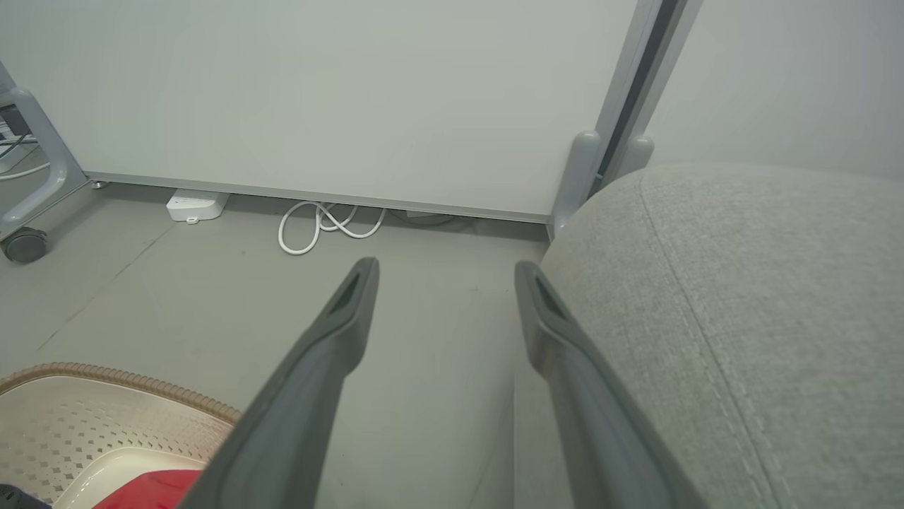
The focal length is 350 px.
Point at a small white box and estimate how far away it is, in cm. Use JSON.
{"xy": [195, 205], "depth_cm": 67.1}
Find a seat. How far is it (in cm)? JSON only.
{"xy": [741, 319], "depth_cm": 13.7}
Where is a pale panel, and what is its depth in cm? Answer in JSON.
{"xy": [318, 91], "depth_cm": 50.9}
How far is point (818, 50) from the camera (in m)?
0.401
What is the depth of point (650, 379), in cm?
14.5
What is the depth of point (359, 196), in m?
0.633
